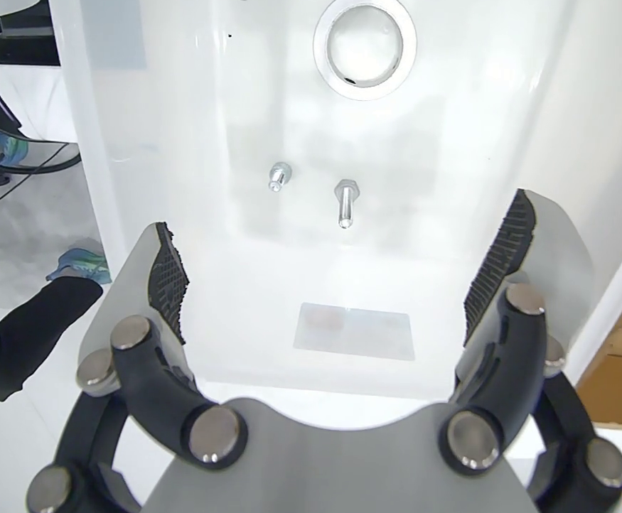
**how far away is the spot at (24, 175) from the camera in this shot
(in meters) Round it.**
About 1.07 meters

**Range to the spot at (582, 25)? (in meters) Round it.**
About 0.14 meters

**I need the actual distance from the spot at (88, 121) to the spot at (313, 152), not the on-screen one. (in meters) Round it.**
About 0.12 meters

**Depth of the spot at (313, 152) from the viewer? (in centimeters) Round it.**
About 20 centimeters

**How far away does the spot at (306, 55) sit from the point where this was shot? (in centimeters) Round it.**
About 17 centimeters

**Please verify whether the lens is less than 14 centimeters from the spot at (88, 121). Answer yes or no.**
Yes

